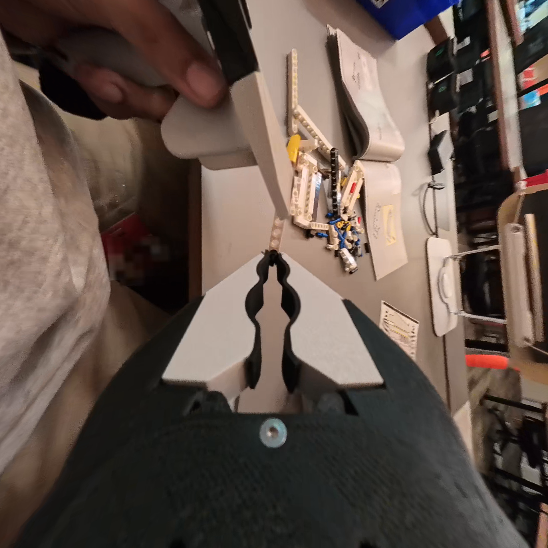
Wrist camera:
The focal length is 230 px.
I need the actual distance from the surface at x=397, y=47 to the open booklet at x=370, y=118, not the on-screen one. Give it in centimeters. 30.6
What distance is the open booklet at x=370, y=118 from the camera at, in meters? 0.338
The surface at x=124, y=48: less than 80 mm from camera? no
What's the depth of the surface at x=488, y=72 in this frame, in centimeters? 154.2
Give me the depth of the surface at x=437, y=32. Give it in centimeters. 63.1
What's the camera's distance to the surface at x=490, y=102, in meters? 1.545
